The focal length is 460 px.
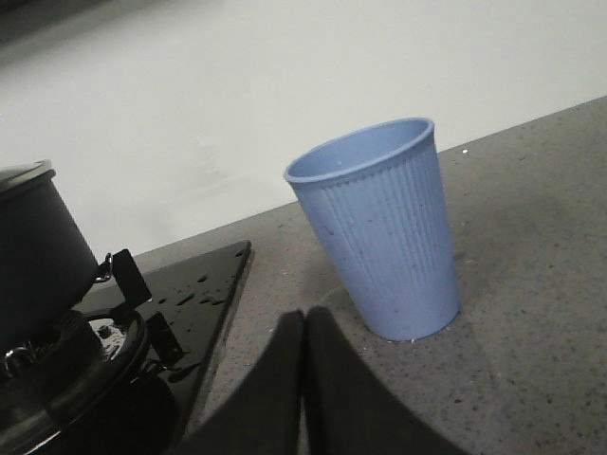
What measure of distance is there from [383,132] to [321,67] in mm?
266

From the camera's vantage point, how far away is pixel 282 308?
34.4 cm

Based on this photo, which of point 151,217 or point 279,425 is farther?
point 151,217

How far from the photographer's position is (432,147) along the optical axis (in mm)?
224

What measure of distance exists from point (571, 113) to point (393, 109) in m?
0.19

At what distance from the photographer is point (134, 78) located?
1.714 ft

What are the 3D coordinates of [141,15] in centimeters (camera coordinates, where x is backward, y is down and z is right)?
(-50.0, -21.6, -17.7)

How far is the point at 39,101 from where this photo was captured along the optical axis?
534 mm

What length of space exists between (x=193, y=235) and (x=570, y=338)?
0.46 meters

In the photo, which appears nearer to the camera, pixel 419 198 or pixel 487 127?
pixel 419 198

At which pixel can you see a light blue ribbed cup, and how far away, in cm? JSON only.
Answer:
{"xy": [379, 238], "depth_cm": 22.4}

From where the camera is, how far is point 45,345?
12.11 inches

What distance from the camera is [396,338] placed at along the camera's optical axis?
25.6 centimetres

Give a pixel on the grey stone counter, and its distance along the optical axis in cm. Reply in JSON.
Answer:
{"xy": [531, 285], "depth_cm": 26.1}

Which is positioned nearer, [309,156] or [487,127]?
[309,156]

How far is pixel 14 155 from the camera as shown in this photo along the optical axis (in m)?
0.56

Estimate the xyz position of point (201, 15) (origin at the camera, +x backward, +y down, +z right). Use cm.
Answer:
(-49.9, -21.6, -11.3)

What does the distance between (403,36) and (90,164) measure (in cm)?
39.1

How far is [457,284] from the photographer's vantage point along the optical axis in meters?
0.26
